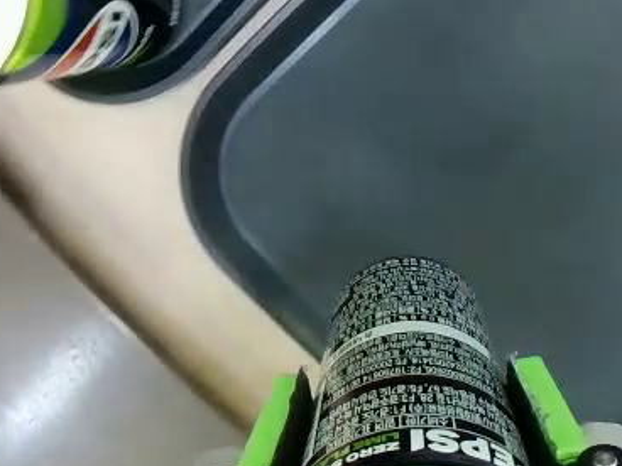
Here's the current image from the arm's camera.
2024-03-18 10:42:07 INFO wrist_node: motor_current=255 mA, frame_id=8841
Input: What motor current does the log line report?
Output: The log line reports a motor current of 255 mA.
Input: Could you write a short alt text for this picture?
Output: A gripper with bright green fingers holds a dark printed can over a grey tray on a pale surface.
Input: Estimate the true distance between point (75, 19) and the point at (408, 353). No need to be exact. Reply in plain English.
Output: From point (75, 19) to the point at (408, 353) it is 130 mm.
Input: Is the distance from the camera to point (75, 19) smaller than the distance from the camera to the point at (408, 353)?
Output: no
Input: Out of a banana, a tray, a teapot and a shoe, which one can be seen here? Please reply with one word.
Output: Tray
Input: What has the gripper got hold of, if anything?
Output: It is holding a black Pepsi Zero can with lime branding.
